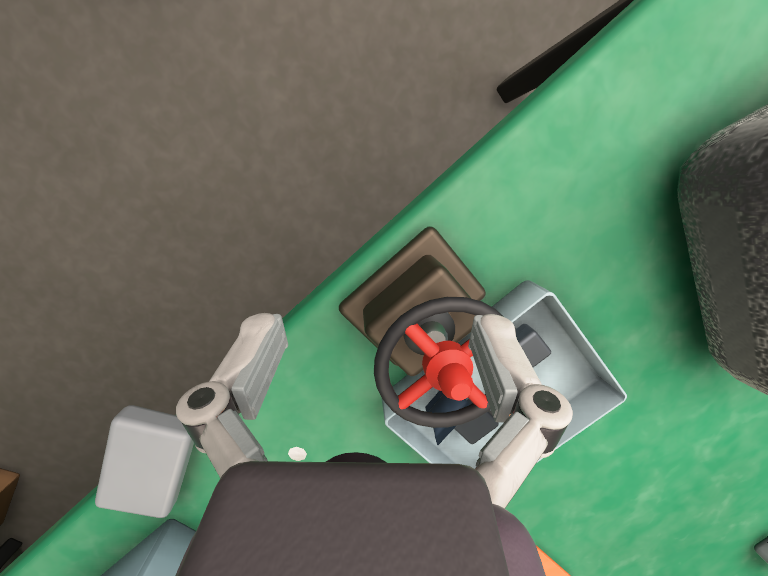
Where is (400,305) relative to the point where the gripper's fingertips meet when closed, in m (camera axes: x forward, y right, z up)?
(0.143, 0.016, 0.001)

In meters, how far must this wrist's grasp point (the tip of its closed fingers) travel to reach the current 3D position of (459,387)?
0.091

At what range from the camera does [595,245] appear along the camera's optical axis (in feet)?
1.122

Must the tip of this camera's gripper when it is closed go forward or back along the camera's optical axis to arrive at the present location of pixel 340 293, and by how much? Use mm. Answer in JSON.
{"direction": "forward", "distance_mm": 212}

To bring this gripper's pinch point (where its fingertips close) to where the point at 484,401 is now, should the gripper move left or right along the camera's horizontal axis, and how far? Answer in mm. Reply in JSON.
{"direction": "right", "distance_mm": 73}

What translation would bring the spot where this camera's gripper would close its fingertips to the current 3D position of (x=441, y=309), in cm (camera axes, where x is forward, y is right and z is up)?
(7.4, 3.8, 0.2)

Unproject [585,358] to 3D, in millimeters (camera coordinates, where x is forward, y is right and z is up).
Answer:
(381, 246, -86)

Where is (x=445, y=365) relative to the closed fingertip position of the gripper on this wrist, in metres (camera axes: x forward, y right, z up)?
(0.078, 0.041, -0.033)

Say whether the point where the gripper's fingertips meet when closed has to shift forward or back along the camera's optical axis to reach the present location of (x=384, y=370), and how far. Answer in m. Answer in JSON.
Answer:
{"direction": "forward", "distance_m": 0.083}

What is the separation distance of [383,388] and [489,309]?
86 millimetres

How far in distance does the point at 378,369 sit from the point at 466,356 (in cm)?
5.8

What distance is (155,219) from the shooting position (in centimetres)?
101.1

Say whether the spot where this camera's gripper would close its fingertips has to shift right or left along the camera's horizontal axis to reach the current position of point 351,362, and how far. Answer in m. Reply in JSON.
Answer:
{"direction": "left", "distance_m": 0.035}

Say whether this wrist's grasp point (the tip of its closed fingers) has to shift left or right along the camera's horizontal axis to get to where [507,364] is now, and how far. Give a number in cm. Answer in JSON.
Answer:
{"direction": "right", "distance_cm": 3.9}

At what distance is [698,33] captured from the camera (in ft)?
0.937

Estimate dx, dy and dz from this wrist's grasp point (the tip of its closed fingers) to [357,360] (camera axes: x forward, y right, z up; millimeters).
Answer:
(239, -28, -68)

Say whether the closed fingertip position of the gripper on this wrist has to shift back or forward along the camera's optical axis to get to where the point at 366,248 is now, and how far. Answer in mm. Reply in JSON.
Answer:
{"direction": "forward", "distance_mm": 214}

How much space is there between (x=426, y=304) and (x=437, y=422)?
0.089m

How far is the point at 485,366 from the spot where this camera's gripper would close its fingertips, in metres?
0.041

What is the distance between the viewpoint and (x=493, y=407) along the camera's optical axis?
0.306ft
